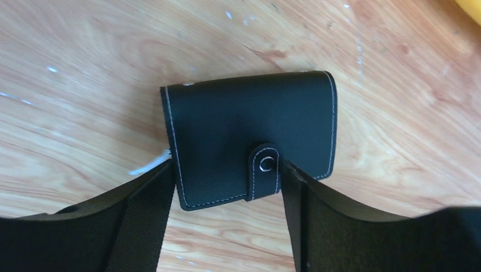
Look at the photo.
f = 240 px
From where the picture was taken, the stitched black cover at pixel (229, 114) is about 14 cm away.
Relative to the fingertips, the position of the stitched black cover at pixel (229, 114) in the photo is higher.
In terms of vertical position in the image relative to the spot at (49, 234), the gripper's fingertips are further up.
